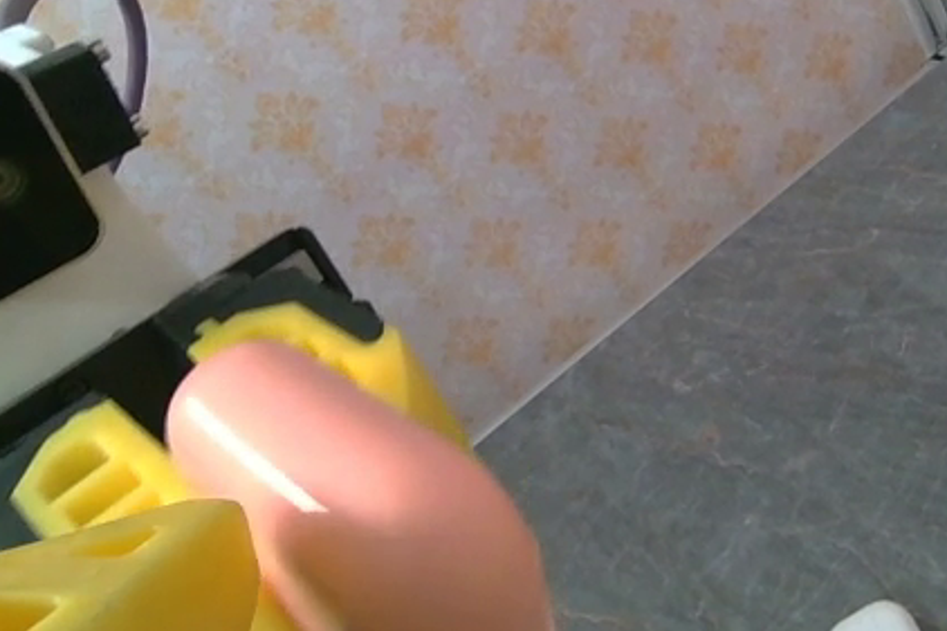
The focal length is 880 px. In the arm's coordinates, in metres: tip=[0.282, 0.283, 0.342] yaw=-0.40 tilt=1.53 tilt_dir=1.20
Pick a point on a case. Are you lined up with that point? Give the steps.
Case: at (364, 542)
Going straight down, the gripper lands: below the picture
Error right in the picture ≈ -0.022 m
Error up in the picture ≈ -0.001 m
Picture right, in the arm's axes = (cos(yaw), sin(yaw)) = (cos(-0.40), sin(-0.40)) = (0.921, -0.389)
Picture up, in the arm's axes = (-sin(yaw), cos(yaw)) = (0.389, 0.921)
Move = error right * picture right + error up * picture up = -0.022 * (0.921, -0.389) + (-0.001) * (0.389, 0.921) = (-0.021, 0.008) m
Goal = tip + move = (0.282, 0.283) + (-0.021, 0.008) = (0.261, 0.291) m
Length of the move = sqrt((-0.021)^2 + 0.008^2) = 0.022 m
Lined up (within 0.02 m)? 0.022 >= 0.02, so no
